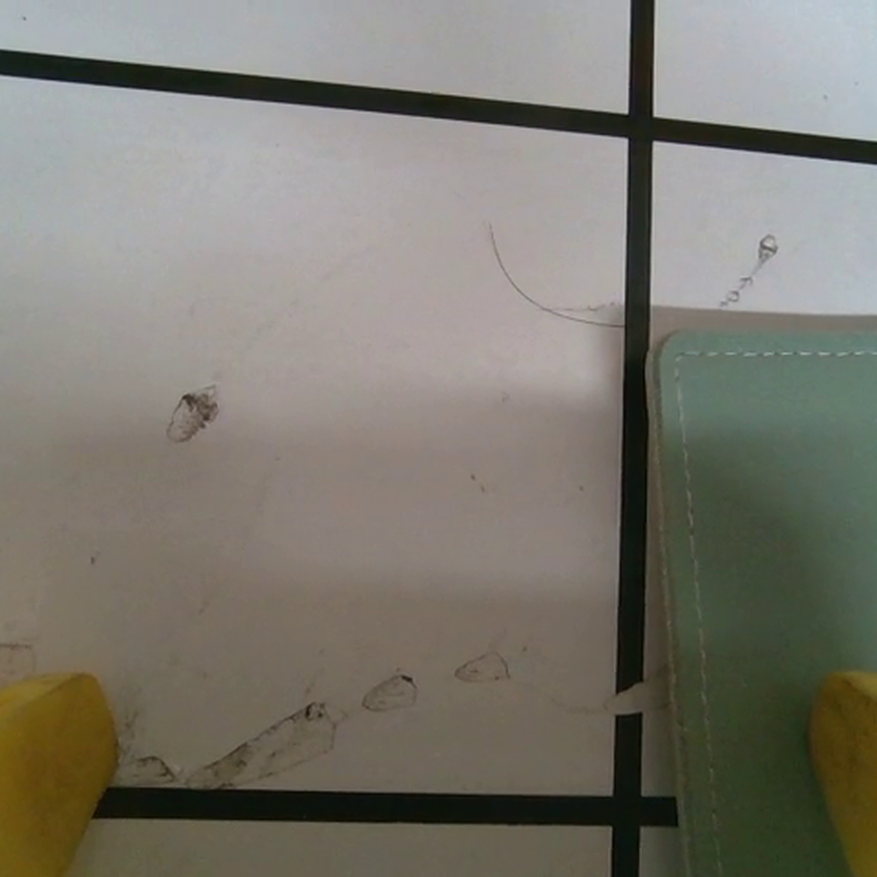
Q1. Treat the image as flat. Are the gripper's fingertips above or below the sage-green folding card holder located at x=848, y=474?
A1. below

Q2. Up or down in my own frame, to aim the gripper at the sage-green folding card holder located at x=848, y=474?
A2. up

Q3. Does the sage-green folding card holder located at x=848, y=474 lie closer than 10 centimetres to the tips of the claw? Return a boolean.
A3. true

